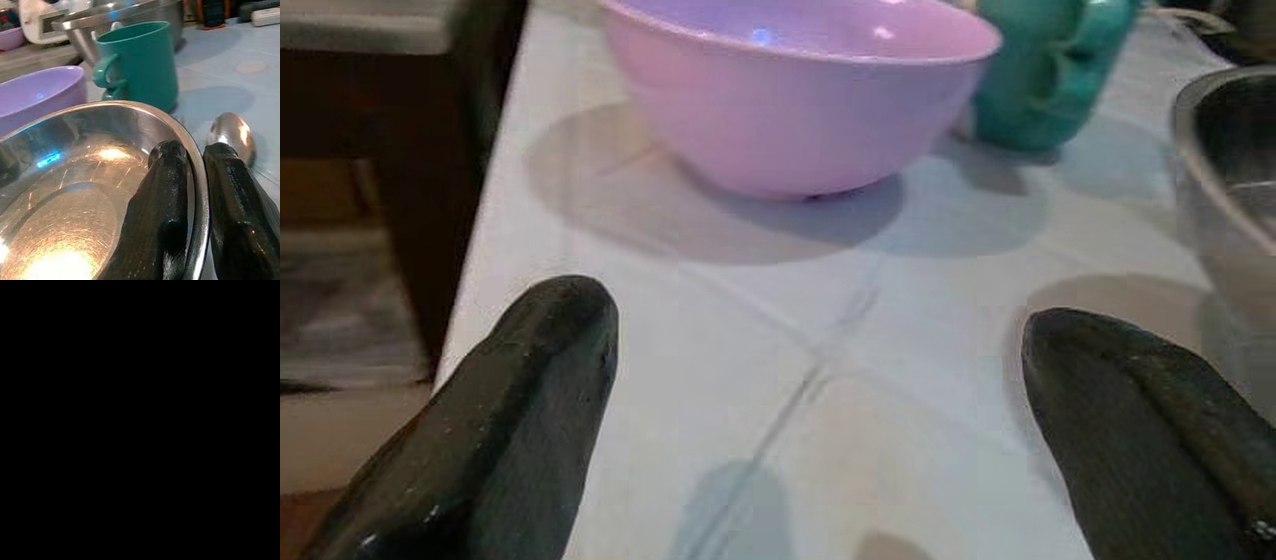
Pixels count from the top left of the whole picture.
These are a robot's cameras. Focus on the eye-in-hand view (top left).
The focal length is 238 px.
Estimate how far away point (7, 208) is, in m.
0.152
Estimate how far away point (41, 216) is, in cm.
14.4
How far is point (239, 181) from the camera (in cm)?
6.9
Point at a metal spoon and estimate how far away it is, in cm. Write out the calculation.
Location: (231, 131)
Opposite edges: (212, 124), (255, 147)
Size in pixels = sqrt((255 - 212)**2 + (147 - 124)**2) = 49 px
Real size ~ 4.1 cm
Distance = focal length * real size / size in pixels = 238 * 4.1 / 49 = 19.9 cm
